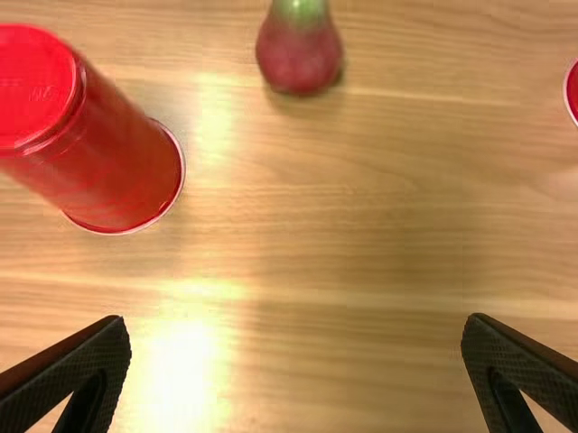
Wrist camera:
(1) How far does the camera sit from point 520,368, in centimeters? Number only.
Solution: 6.3
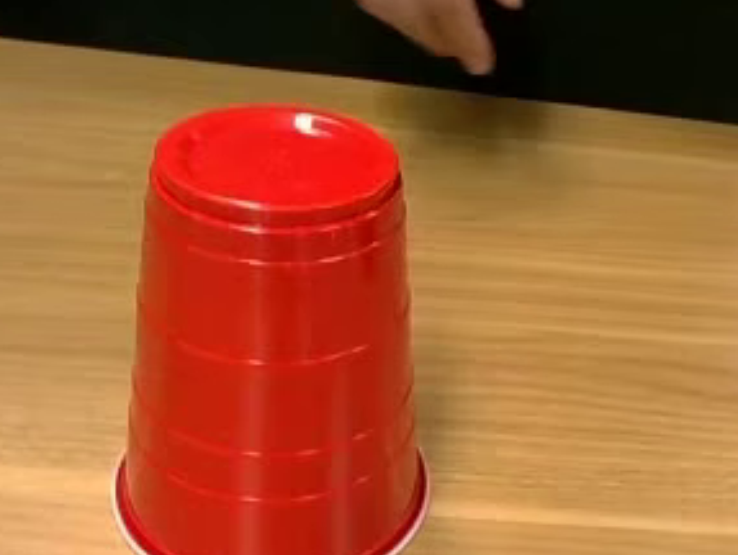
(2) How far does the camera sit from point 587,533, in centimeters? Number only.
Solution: 30.9
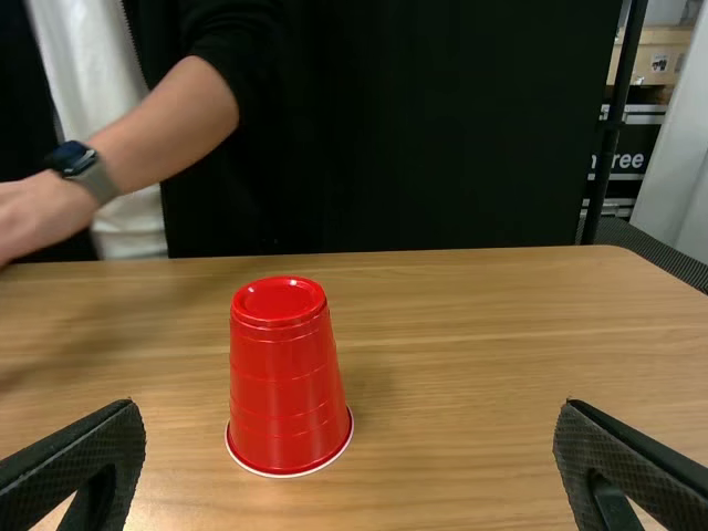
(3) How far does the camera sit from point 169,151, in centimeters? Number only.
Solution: 44.6
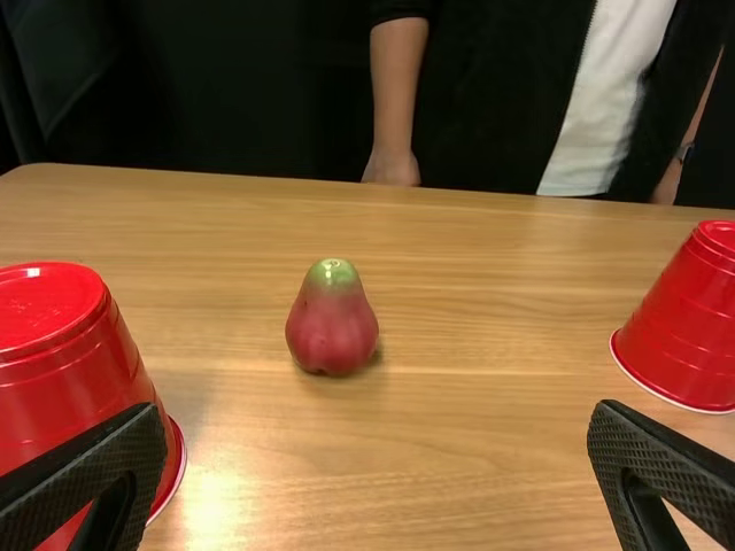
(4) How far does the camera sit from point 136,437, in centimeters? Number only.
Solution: 7.3
